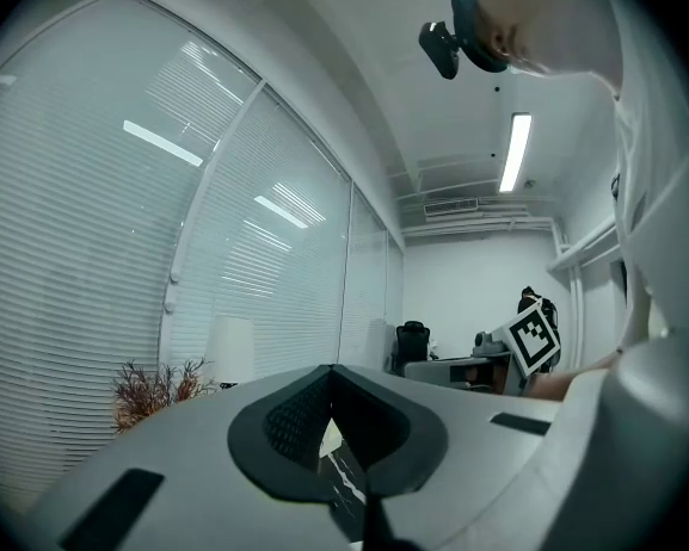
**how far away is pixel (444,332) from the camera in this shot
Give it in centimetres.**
approx. 300 centimetres

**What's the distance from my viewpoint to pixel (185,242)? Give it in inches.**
approx. 18 inches

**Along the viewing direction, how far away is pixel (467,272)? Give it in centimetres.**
approx. 310 centimetres

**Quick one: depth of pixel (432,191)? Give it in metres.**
approx. 2.75 metres

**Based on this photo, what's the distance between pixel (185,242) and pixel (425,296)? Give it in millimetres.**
approx. 3542 millimetres

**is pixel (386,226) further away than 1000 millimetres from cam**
yes

